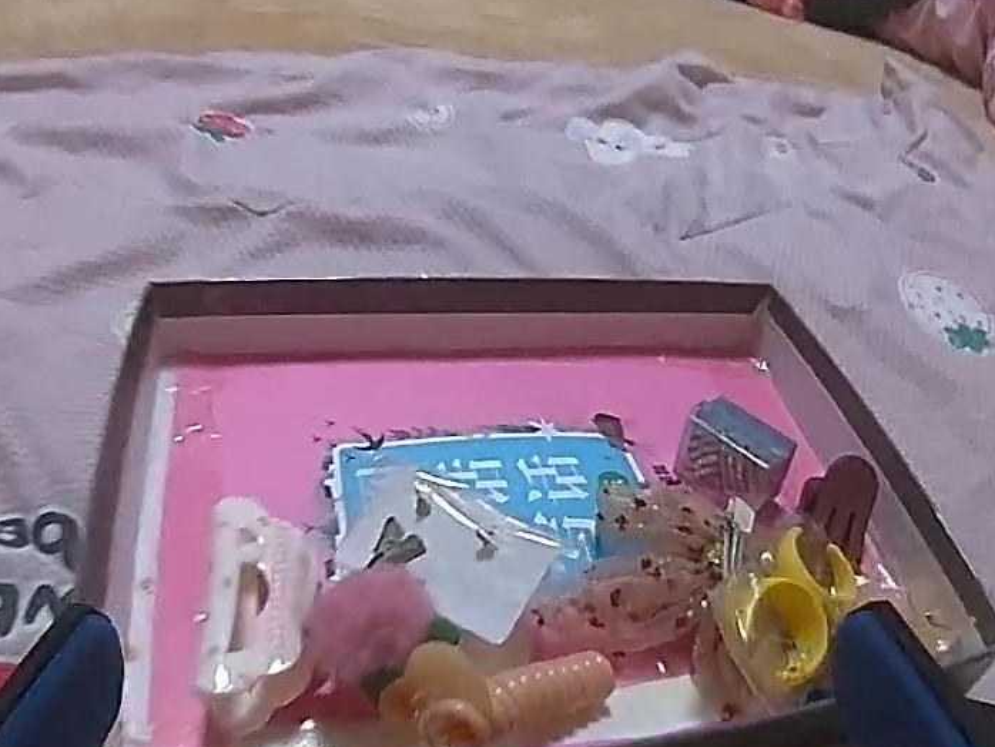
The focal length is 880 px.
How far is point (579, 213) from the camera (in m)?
0.507
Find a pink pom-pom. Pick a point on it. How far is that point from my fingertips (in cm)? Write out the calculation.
Where the fingertips would meet: at (470, 604), depth: about 13.1 cm
Pink pom-pom: at (367, 622), depth: about 23.3 cm
Forward = object depth - fingertip depth = 23.3 - 13.1 = 10.2 cm
Right of the fingertips: about -2.8 cm
Down from the fingertips: about 3.3 cm
Distance = sqrt(forward^2 + right^2 + down^2) = sqrt(10.2^2 + (-2.8)^2 + 3.3^2) = 11.1 cm
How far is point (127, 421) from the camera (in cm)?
31.4
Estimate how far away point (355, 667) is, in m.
0.232
